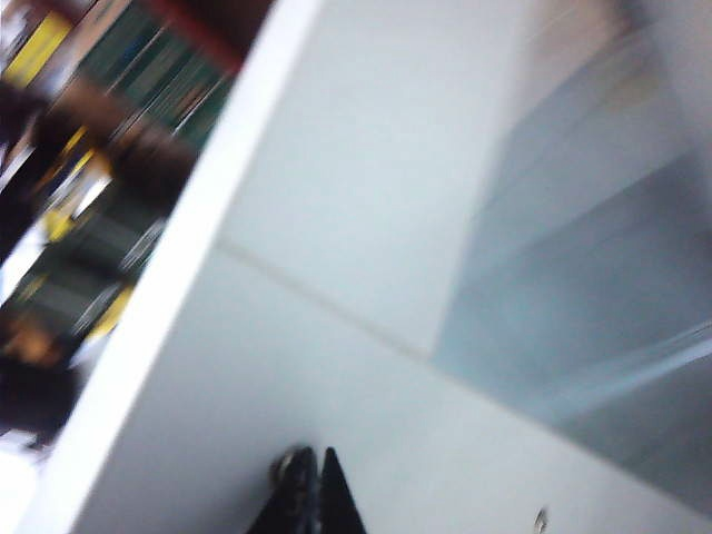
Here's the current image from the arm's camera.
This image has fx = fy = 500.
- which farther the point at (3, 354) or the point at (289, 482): the point at (3, 354)
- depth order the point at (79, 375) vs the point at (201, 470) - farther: the point at (79, 375)
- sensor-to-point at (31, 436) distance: 15 inches
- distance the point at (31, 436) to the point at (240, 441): 14 inches
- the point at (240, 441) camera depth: 4 inches
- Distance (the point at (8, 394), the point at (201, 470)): 14 inches
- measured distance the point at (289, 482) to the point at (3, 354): 15 inches
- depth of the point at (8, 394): 14 inches
